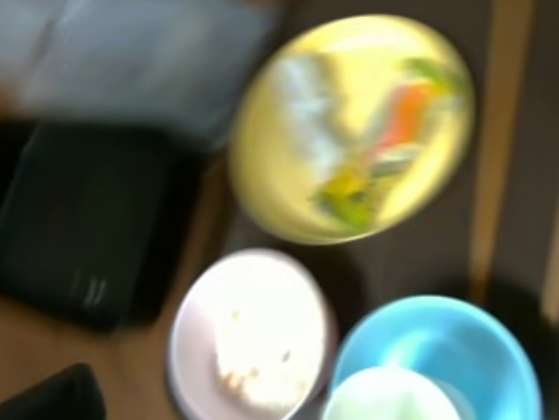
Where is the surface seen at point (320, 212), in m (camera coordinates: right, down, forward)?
(0.032, 0.002, 0.409)

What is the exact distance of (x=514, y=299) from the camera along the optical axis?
0.325m

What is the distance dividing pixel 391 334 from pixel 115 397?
25.8cm

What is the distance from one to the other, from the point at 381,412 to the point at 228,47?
0.351m

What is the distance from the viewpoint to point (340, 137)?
1.346ft

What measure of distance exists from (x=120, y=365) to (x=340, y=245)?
0.218 m

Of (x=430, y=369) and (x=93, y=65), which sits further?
(x=93, y=65)

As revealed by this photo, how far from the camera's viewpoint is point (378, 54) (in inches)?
16.59

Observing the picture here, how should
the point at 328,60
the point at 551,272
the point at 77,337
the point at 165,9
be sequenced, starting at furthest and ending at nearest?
the point at 165,9 → the point at 77,337 → the point at 328,60 → the point at 551,272

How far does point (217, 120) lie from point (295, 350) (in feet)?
0.717

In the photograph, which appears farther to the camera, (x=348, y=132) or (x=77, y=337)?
(x=77, y=337)

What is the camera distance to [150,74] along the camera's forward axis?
21.91 inches

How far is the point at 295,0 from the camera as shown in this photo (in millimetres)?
487

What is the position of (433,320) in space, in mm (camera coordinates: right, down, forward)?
(94, 67, 318)

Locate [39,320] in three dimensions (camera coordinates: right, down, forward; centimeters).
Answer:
(-22.1, 10.3, 53.7)

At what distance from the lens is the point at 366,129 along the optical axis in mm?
408

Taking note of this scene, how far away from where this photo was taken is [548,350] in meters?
0.307

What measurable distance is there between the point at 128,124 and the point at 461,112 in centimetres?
30.7

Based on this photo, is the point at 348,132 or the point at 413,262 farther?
the point at 348,132

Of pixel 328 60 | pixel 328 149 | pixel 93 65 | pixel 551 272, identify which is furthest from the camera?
pixel 93 65

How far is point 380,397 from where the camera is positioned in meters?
0.295

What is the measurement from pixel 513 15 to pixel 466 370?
256 mm

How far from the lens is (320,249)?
407 millimetres
